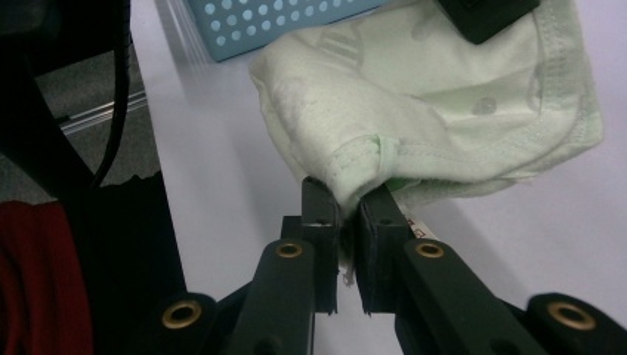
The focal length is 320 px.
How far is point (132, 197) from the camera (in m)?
0.358
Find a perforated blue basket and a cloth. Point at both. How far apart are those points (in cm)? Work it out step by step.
Perforated blue basket: pixel (240, 25), depth ≈ 28.7 cm
Cloth: pixel (429, 114), depth ≈ 12.0 cm
Difference in the image plane ≈ 15.6 cm
Depth difference = 28.7 - 12.0 = 16.7 cm
Straight-line distance = √(difference in the image plane² + depth difference²) = √(15.6² + 16.7²) = 22.9 cm
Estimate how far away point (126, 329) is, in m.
0.278
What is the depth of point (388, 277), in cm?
7.7
